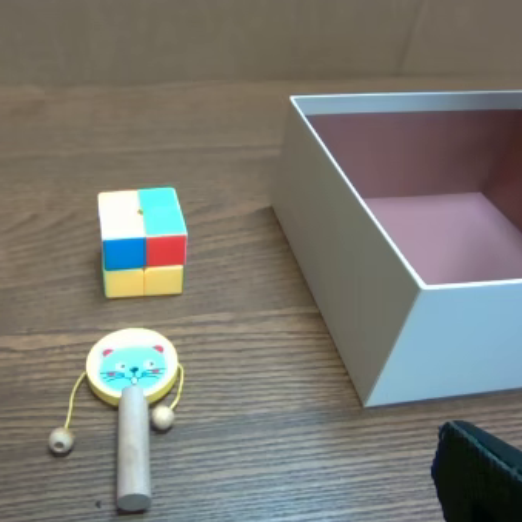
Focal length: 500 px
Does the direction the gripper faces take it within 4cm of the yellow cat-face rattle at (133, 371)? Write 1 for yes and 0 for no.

0

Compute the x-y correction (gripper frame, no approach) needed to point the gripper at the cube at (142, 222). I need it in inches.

left 1.2in, down 1.5in

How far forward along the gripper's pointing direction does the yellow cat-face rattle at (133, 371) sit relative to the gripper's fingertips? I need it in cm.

14.2cm

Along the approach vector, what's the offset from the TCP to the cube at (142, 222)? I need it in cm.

20.7cm

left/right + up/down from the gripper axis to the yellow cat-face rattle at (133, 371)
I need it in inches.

left 1.2in, down 3.9in

